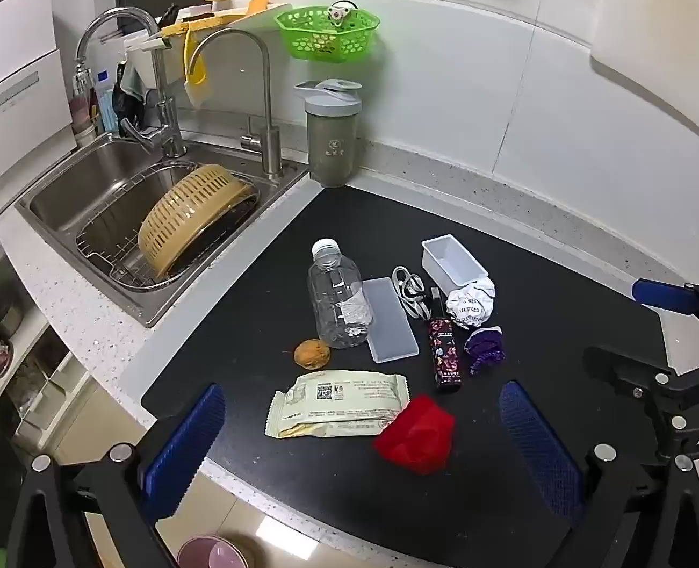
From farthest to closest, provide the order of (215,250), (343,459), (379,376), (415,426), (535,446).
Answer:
1. (215,250)
2. (379,376)
3. (343,459)
4. (415,426)
5. (535,446)

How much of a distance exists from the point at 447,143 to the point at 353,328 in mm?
366

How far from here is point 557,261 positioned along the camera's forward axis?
0.46 metres

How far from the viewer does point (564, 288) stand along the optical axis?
42.3 centimetres

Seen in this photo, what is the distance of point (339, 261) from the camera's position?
0.35 meters

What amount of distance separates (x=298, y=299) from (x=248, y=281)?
7.1 centimetres

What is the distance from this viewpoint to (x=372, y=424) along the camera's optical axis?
0.27 meters

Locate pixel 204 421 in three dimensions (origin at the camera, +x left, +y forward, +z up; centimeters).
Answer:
(4.7, 9.2, -4.4)

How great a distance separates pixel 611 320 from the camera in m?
0.39

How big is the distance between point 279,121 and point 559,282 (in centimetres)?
59.3

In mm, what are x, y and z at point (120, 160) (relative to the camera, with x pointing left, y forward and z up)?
(694, 766, 374)

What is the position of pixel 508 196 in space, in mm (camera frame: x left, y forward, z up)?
(-267, 498, 149)

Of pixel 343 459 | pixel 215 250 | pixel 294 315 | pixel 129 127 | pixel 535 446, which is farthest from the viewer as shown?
pixel 129 127

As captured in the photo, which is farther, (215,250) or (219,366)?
(215,250)

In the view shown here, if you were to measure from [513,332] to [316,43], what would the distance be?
0.47 meters

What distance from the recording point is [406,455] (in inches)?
9.45

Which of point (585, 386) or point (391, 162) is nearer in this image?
point (585, 386)

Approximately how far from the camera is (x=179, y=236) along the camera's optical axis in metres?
0.39

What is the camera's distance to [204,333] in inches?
13.60

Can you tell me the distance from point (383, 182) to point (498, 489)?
49.7 cm

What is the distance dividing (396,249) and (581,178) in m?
0.33

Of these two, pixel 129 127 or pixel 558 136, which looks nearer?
pixel 558 136

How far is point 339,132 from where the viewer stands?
0.46 m
